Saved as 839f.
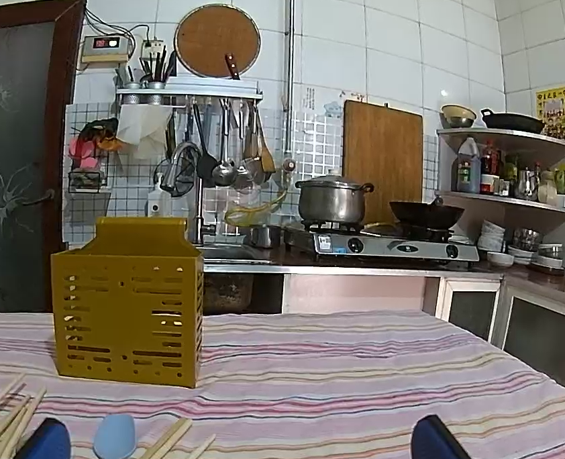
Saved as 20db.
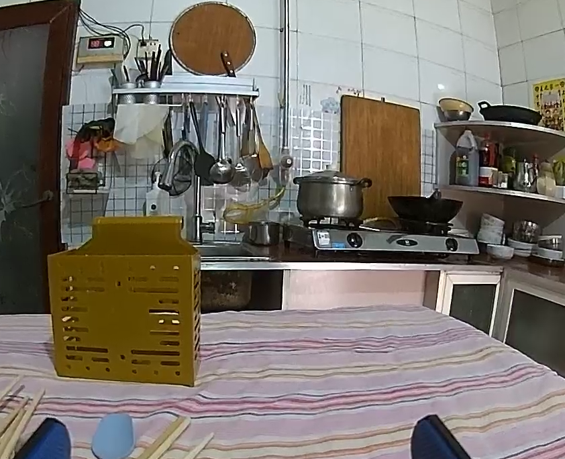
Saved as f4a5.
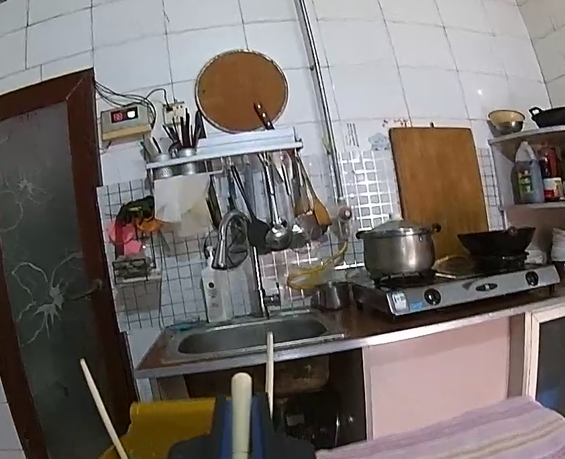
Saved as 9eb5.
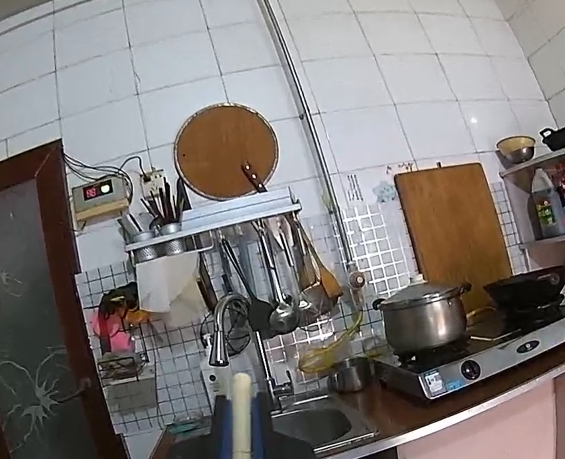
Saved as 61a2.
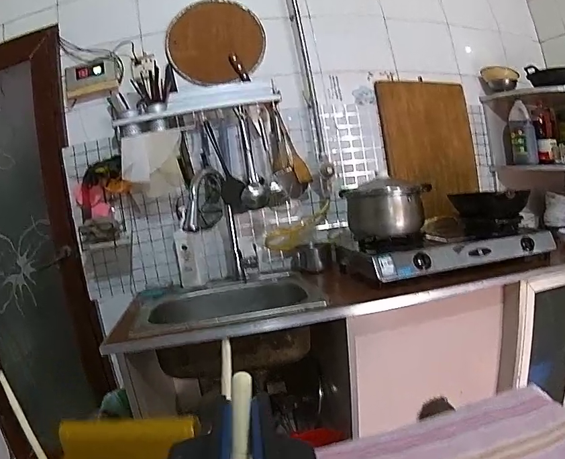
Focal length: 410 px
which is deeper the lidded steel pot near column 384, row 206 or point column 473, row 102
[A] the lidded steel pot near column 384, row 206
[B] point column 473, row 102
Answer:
[B]
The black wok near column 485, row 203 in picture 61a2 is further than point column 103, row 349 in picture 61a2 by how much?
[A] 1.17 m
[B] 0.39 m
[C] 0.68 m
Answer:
[B]
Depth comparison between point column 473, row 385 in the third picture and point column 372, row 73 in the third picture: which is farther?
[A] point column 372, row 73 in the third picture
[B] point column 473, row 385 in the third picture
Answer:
[A]
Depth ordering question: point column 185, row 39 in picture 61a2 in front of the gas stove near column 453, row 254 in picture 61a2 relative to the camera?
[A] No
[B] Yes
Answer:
[A]
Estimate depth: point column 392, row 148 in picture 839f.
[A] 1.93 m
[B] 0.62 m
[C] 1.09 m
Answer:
[A]
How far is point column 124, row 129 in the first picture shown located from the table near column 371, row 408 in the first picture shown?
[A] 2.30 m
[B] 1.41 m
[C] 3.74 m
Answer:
[B]
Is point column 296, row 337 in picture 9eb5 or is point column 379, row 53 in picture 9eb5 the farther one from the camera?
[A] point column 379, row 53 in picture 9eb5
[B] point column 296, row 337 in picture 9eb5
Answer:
[A]
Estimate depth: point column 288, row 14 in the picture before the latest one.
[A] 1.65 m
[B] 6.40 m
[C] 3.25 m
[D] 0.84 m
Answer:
[A]
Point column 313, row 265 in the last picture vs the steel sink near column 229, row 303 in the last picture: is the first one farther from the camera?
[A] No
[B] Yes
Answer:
[B]
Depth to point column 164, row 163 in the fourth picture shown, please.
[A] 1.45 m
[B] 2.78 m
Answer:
[A]
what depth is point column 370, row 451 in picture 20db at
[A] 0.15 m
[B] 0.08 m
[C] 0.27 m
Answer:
[C]
